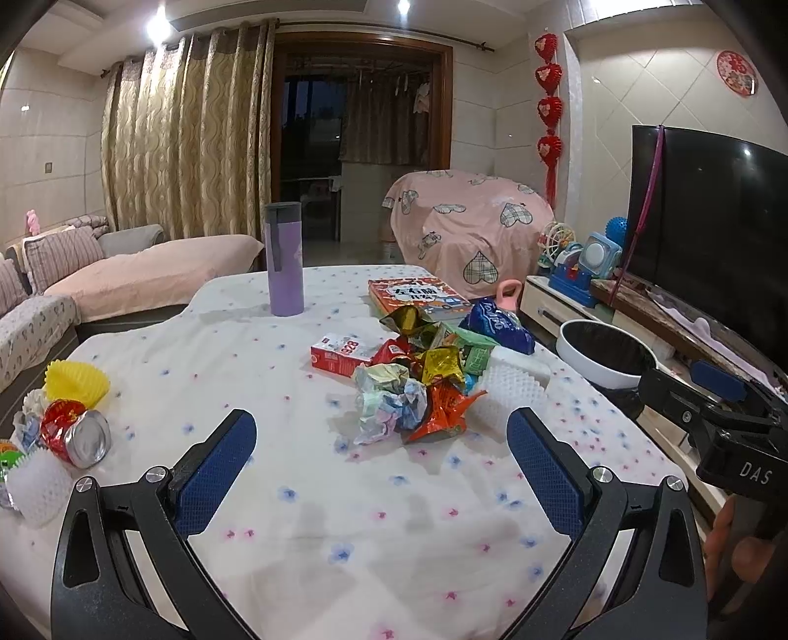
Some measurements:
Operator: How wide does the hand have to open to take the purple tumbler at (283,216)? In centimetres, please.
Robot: Close to 6 centimetres.
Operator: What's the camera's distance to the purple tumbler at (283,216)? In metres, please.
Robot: Depth: 0.44 metres.
